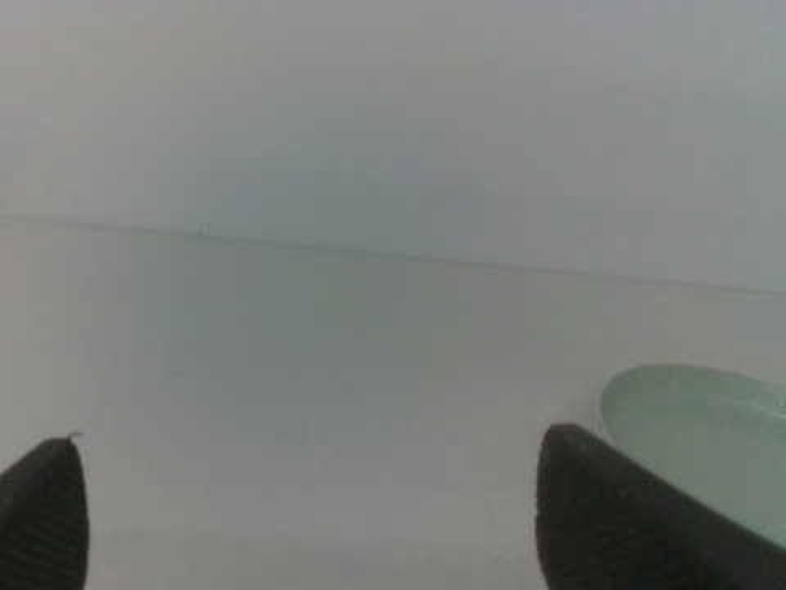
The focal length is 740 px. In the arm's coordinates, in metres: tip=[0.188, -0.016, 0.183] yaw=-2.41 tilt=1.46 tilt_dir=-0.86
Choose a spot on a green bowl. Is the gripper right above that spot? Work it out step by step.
Green bowl: pixel (724, 446)
Going straight down, the gripper lands: below the image
Error right in the image ≈ 0.283 m
Error up in the image ≈ 0.254 m
Image right, in the arm's axes = (cos(yaw), sin(yaw)) = (cos(-2.41), sin(-2.41)) = (-0.744, -0.668)
Image up, in the arm's axes = (-sin(yaw), cos(yaw)) = (0.668, -0.744)
Move = error right × image right + error up × image up = 0.283 × (-0.744, -0.668) + 0.254 × (0.668, -0.744) = (-0.041, -0.378) m
Goal = tip + move = (0.188, -0.016) + (-0.041, -0.378) = (0.147, -0.394) m
Length of the move = √((-0.041)² + (-0.378)²) = 0.380 m
Lined up (within 0.02 m)? 0.380 ≥ 0.02, so no
